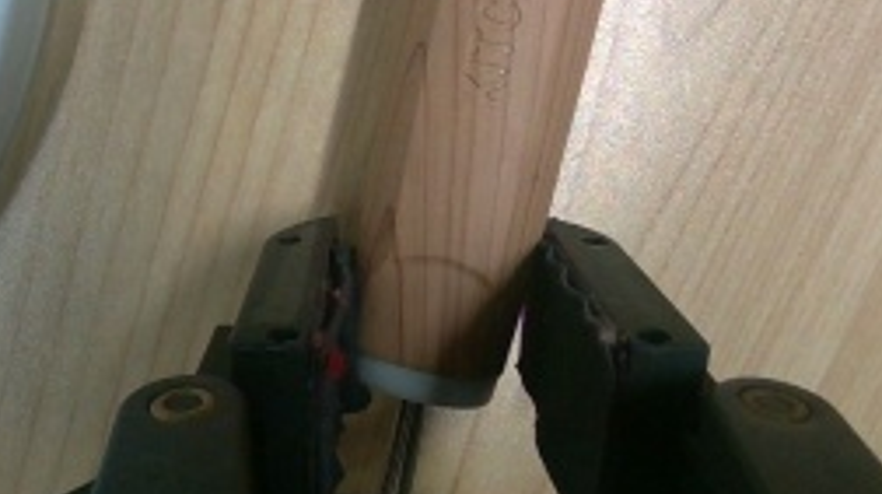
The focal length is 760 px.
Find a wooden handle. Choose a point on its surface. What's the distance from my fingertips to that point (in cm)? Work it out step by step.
Where the fingertips would meet: at (429, 310), depth ≈ 11.4 cm
Wooden handle: at (470, 141), depth ≈ 8.2 cm
Ahead = object depth - fingertip depth = 8.2 - 11.4 = -3.2 cm
Right of the fingertips ≈ 0.2 cm
Down from the fingertips ≈ -2.0 cm
Distance = sqrt(ahead^2 + right^2 + down^2) = sqrt((-3.2)^2 + 0.2^2 + (-2.0)^2) = 3.8 cm
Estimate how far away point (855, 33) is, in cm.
11.2
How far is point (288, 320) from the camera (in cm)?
7.3
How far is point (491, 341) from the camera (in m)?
0.089
